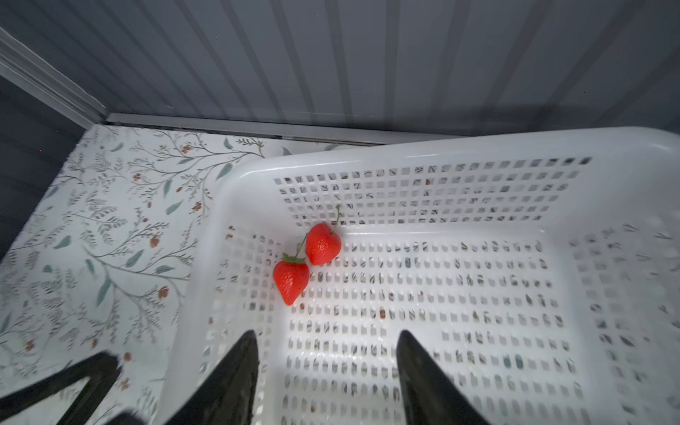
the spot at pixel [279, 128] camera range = 0.38 metres.
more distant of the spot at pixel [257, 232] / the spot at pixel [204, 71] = The spot at pixel [204, 71].
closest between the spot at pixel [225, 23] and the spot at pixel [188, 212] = The spot at pixel [225, 23].
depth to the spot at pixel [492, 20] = 0.19 metres.
